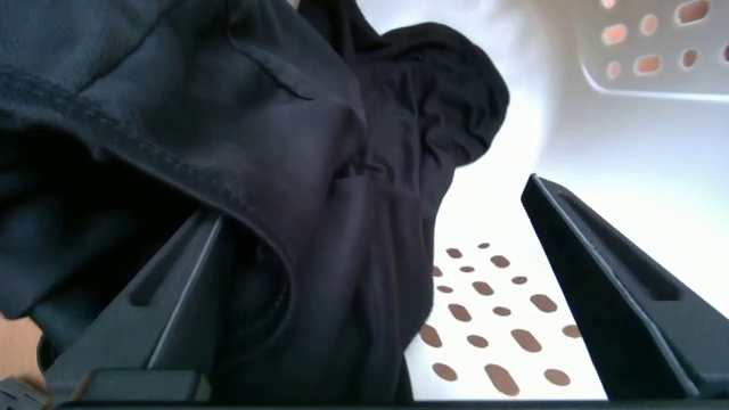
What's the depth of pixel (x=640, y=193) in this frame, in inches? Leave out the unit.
11.0
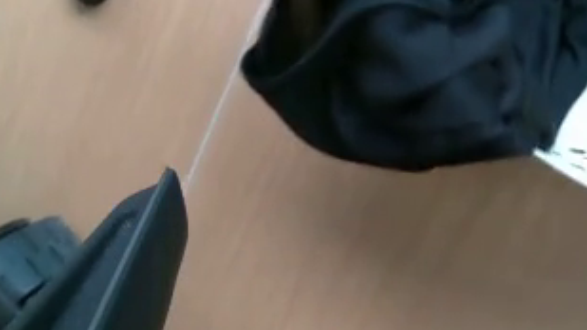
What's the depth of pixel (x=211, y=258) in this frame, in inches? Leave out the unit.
25.4
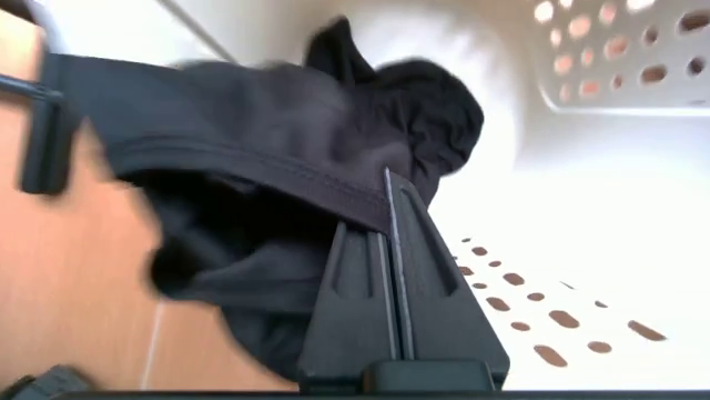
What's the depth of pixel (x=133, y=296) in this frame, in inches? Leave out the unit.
18.4
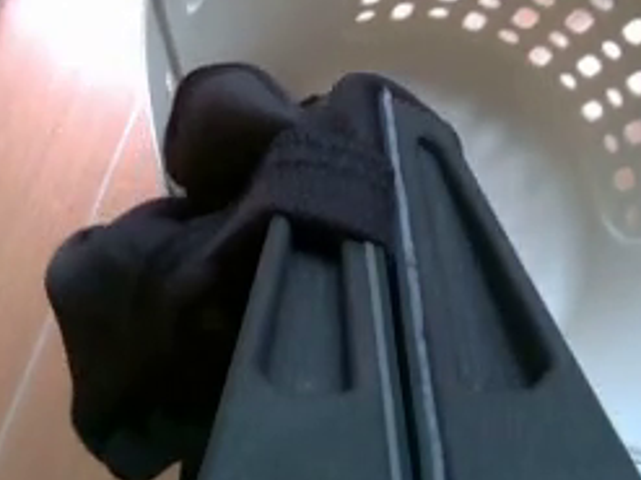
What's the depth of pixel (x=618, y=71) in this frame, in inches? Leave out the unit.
23.8
